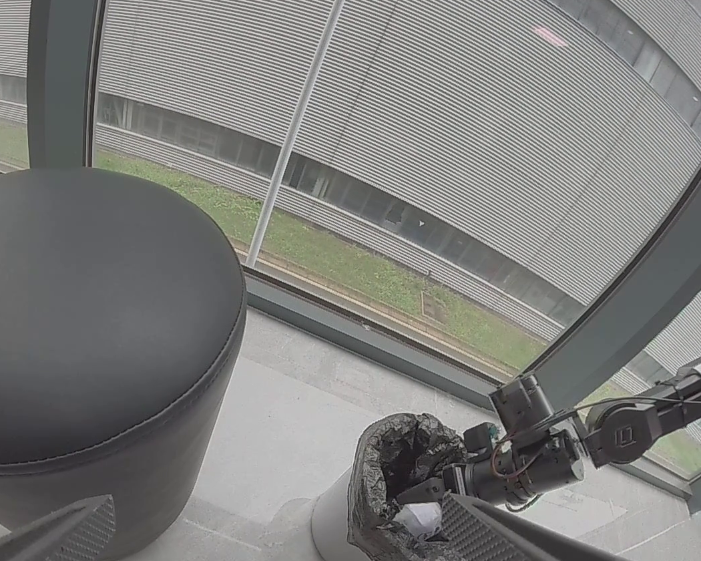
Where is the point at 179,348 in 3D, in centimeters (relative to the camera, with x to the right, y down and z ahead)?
(-10.0, 3.9, 18.4)

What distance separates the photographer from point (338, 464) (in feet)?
2.115

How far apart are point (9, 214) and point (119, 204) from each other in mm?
93

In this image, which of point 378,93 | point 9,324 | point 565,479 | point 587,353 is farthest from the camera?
point 587,353

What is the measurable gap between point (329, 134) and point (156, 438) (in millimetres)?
684

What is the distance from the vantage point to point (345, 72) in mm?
648

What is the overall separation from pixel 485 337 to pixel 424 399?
235 millimetres

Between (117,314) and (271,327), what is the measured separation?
693mm

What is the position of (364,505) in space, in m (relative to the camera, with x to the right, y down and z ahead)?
(0.027, 0.271, 0.373)

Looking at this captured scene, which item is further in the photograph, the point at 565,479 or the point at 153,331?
the point at 565,479

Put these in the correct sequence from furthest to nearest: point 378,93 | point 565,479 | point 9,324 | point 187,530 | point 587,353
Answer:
point 587,353 > point 378,93 > point 187,530 > point 565,479 > point 9,324

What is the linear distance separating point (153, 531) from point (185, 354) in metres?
0.341

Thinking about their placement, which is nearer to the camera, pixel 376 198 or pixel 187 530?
pixel 187 530

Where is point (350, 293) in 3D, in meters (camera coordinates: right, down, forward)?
(0.000, 0.034, 0.912)

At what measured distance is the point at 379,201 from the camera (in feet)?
2.571

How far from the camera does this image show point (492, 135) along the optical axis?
2.255 feet

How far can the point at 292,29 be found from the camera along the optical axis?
23.88 inches

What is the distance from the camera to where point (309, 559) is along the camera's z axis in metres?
0.471

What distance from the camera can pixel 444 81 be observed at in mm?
644

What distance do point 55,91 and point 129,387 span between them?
818 mm

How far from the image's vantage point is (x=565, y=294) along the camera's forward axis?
0.852 m

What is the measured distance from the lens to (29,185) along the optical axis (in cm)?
21.9

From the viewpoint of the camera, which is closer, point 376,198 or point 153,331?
point 153,331
